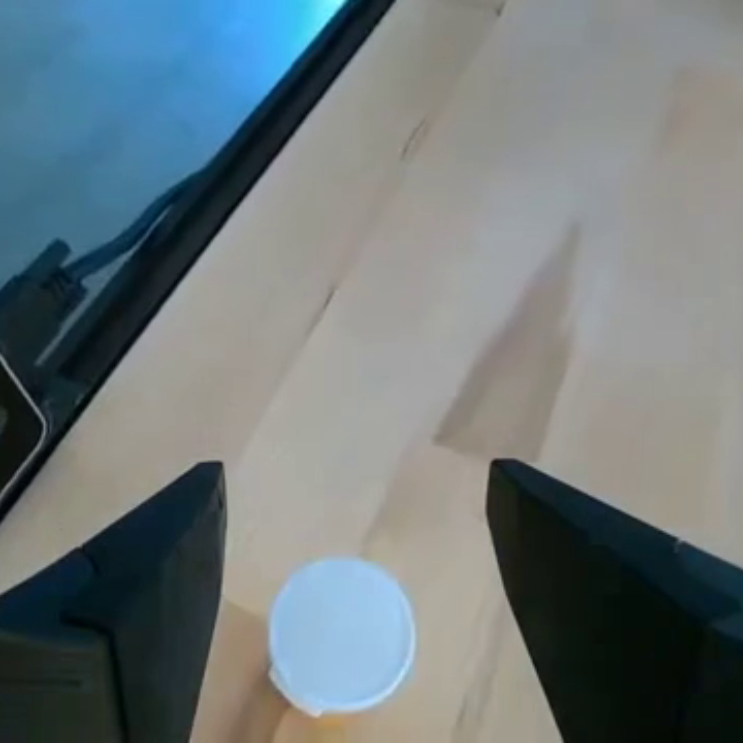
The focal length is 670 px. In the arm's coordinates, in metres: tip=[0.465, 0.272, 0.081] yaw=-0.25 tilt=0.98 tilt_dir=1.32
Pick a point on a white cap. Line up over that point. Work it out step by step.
White cap: pixel (341, 626)
Going straight down, the gripper lands at: (338, 623)
Error right in the picture ≈ -0.004 m
Error up in the picture ≈ -0.017 m
Picture right, in the arm's axes = (cos(yaw), sin(yaw)) = (cos(-0.25), sin(-0.25)) = (0.969, -0.247)
Picture up, in the arm's axes = (-sin(yaw), cos(yaw)) = (0.247, 0.969)
Move = error right * picture right + error up * picture up = -0.004 * (0.969, -0.247) + (-0.017) * (0.247, 0.969) = (-0.008, -0.015) m
Target = tip + move = (0.465, 0.272) + (-0.008, -0.015) = (0.457, 0.257) m
Length of the move = sqrt((-0.008)^2 + (-0.015)^2) = 0.017 m
Lined up already (within 0.02 m)? 0.017 < 0.02, so yes
